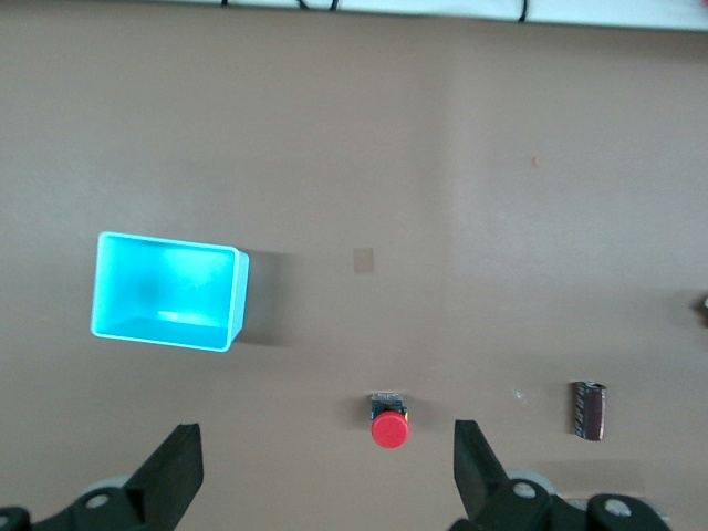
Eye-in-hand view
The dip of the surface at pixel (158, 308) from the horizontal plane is 4 degrees.
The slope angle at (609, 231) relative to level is 0 degrees.
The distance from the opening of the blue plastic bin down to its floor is 6.8 cm.
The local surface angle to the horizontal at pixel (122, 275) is 82 degrees.
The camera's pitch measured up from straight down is 2 degrees.
